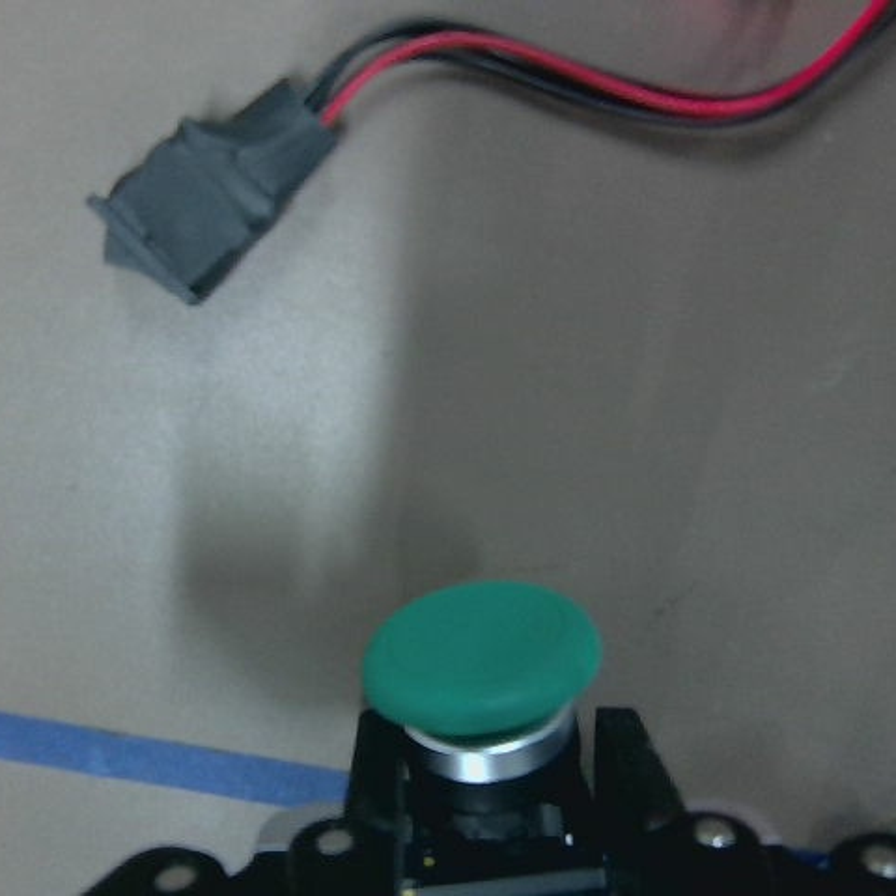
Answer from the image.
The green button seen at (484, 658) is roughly 3.7 cm across.
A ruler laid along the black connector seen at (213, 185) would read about 3.7 cm.
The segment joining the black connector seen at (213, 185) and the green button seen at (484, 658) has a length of 8.4 cm.
